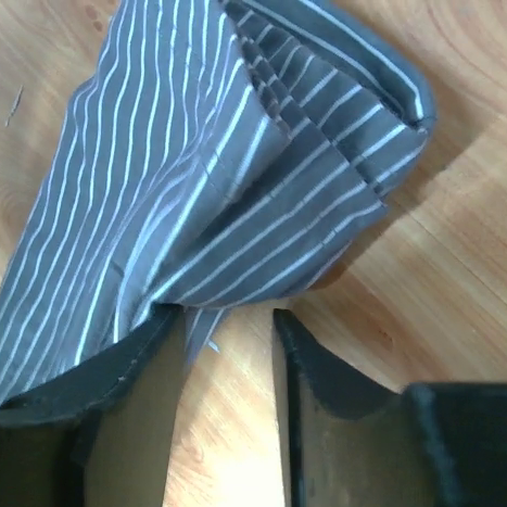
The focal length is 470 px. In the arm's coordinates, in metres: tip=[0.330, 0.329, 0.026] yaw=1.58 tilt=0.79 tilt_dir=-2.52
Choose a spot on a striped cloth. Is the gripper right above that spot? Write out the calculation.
Striped cloth: pixel (252, 114)
Going straight down, the gripper lands at: (245, 303)
Error right in the picture ≈ 0.024 m
Error up in the picture ≈ 0.060 m
Picture right, in the arm's axes = (cos(yaw), sin(yaw)) = (cos(1.58), sin(1.58)) = (-0.009, 1.000)
Picture up, in the arm's axes = (-sin(yaw), cos(yaw)) = (-1.000, -0.009)
Move = error right * picture right + error up * picture up = 0.024 * (-0.009, 1.000) + 0.060 * (-1.000, -0.009) = (-0.060, 0.023) m
Goal = tip + move = (0.330, 0.329) + (-0.060, 0.023) = (0.270, 0.352) m
Length of the move = sqrt((-0.060)^2 + 0.023^2) = 0.064 m
Lined up (within 0.02 m)? 0.064 >= 0.02, so no
